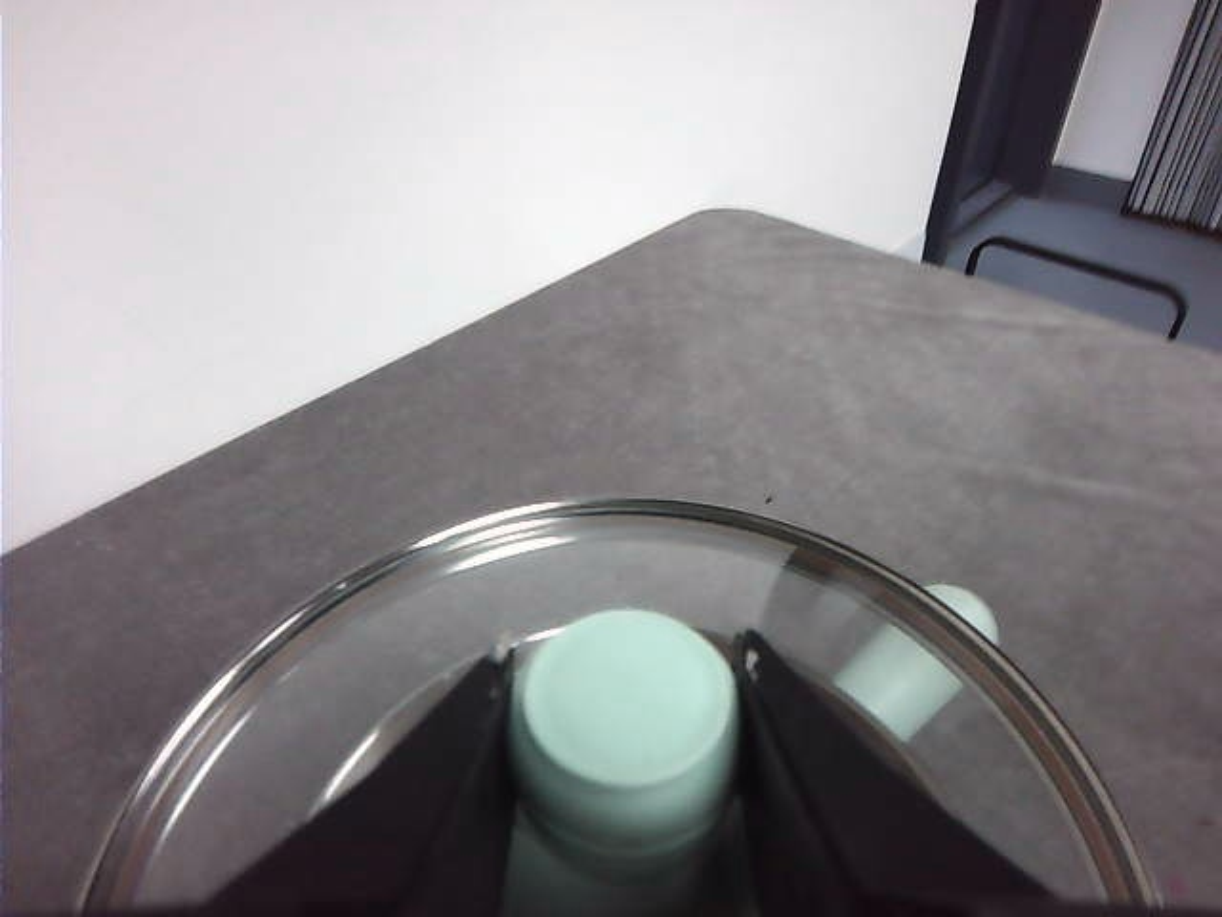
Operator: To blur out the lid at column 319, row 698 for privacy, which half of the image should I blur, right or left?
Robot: left
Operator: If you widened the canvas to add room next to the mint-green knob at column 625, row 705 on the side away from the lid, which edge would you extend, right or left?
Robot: right
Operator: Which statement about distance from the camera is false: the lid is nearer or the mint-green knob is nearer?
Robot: the lid is nearer
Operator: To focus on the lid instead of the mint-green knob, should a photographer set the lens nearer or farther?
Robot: farther
